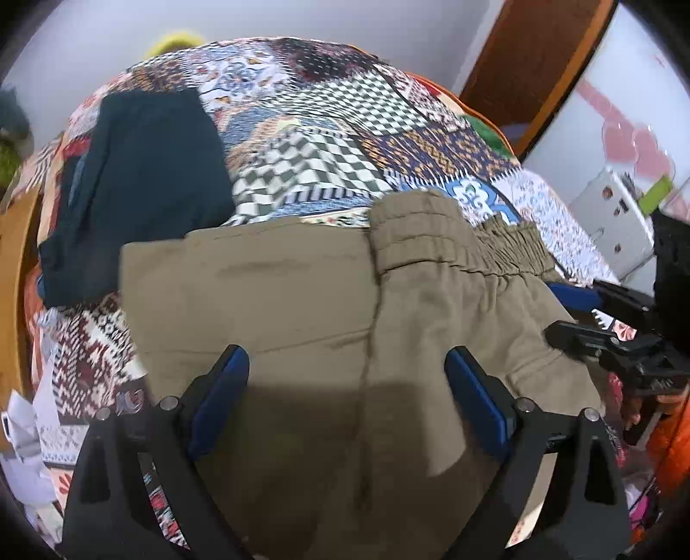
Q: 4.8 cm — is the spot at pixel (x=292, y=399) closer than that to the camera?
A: No
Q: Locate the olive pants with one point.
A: (x=311, y=310)
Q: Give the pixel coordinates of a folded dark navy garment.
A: (x=138, y=181)
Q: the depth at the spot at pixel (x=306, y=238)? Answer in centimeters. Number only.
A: 14.3
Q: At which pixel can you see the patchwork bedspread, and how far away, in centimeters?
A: (x=328, y=142), 25.5 cm
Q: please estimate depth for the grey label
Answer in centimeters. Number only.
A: Not in the image
